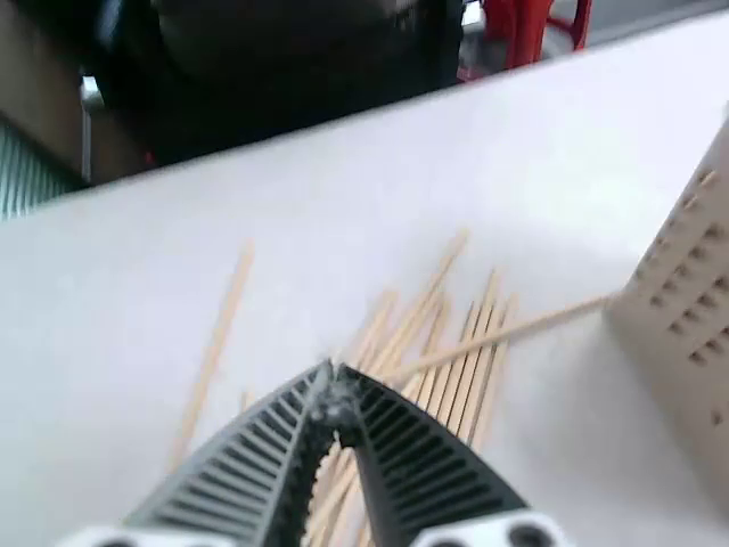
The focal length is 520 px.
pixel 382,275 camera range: 30.2 centimetres
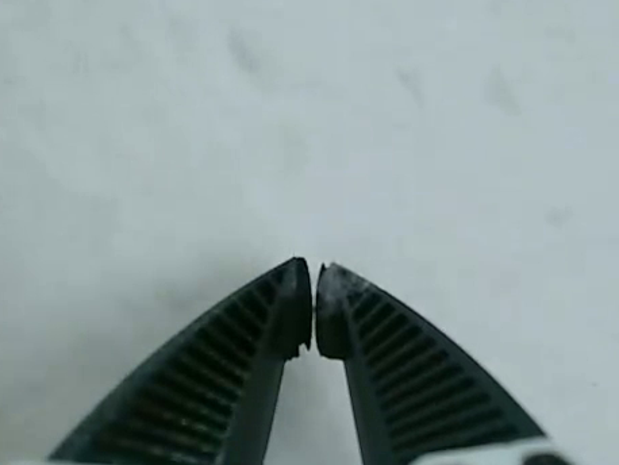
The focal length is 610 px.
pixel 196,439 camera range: 9.0 centimetres
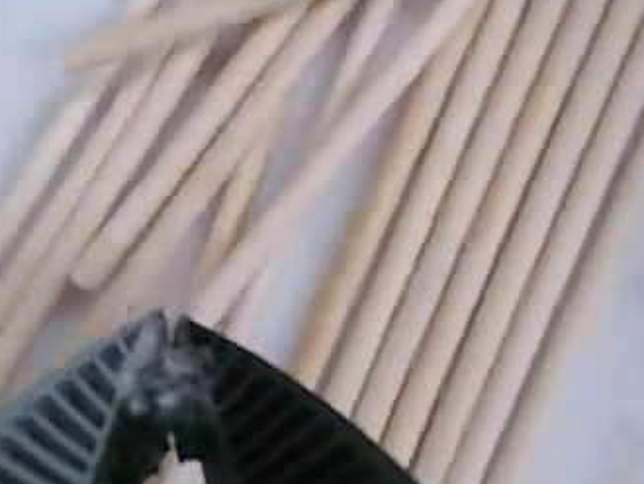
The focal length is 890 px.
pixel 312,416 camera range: 11.4 centimetres
